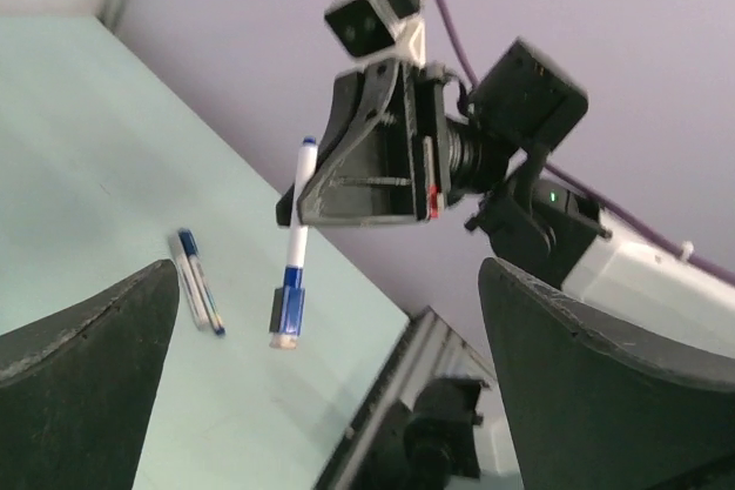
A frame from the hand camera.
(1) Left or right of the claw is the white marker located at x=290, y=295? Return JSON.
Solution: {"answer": "left"}
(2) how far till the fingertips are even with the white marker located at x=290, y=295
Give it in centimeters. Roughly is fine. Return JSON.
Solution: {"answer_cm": 4}
